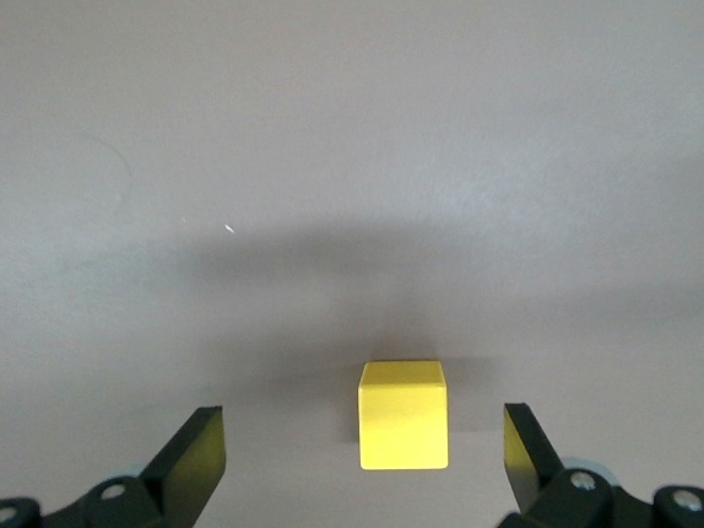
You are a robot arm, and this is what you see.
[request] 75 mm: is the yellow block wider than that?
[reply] no
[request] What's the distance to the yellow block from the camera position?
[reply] approx. 258 mm
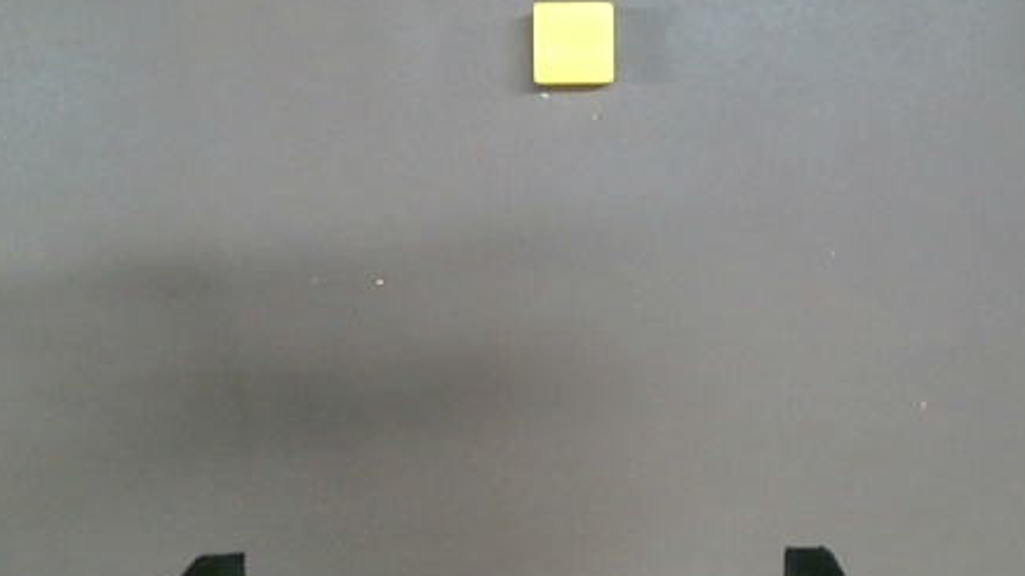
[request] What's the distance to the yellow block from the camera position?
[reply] approx. 564 mm
